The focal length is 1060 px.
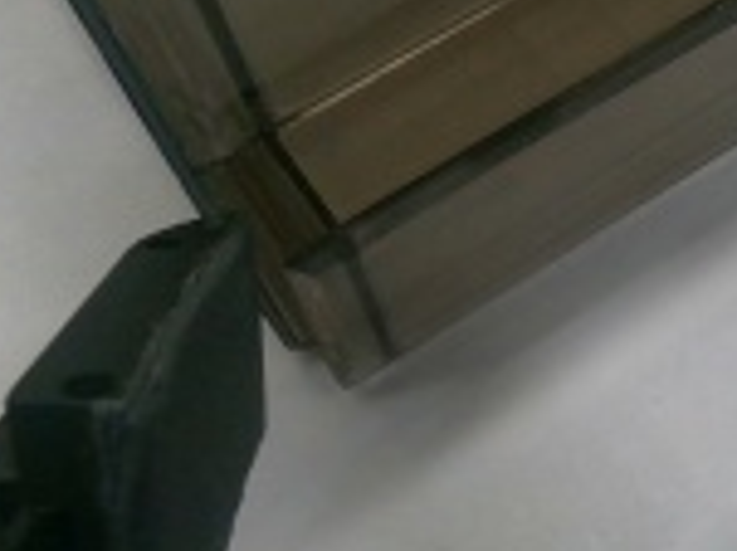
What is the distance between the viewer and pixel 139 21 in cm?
8.7

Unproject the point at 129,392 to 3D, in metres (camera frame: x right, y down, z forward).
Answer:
(-0.017, 0.009, 0.079)

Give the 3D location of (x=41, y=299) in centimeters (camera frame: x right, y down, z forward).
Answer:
(-4.3, 0.4, 14.8)

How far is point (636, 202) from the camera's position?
0.443 feet

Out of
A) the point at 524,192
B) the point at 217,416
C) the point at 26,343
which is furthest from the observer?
the point at 26,343

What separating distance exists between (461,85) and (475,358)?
0.116 feet

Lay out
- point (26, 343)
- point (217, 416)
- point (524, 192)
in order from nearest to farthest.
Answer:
point (217, 416) → point (524, 192) → point (26, 343)

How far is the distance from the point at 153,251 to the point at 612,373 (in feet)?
0.19

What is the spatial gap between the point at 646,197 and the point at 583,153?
0.067 feet

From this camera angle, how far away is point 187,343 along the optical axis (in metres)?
0.09

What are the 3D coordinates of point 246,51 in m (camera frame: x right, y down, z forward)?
(-0.010, -0.019, 0.096)

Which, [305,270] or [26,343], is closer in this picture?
[305,270]

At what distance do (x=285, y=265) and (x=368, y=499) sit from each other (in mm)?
36

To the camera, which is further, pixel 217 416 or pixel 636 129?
pixel 636 129

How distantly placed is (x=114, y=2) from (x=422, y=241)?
41 mm

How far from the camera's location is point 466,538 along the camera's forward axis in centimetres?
12.1

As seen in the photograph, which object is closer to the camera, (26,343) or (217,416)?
(217,416)

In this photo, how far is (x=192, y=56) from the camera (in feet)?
0.30

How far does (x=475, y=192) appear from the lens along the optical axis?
0.11 metres

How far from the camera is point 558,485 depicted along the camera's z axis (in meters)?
0.12

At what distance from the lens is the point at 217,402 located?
0.10 metres

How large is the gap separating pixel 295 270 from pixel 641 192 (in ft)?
0.17

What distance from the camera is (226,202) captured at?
99 mm
